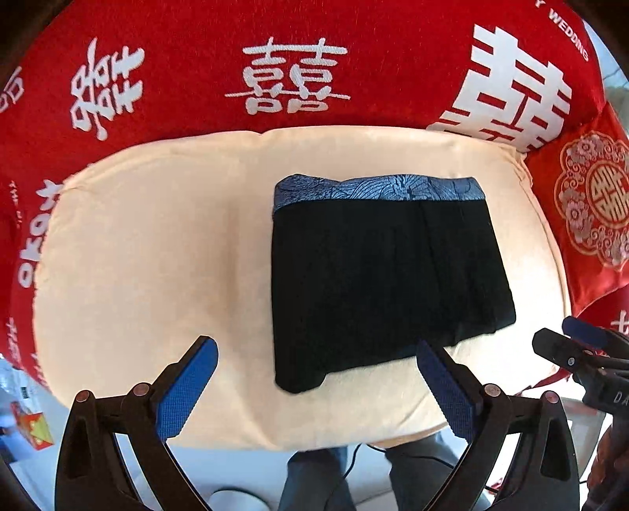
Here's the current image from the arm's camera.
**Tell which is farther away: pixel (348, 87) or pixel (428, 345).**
pixel (348, 87)

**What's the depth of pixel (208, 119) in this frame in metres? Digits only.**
0.332

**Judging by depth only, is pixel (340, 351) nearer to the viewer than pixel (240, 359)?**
yes

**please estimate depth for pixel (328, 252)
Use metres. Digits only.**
0.225

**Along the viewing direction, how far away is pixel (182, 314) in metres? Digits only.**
0.278

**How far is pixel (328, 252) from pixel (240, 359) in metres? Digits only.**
0.172

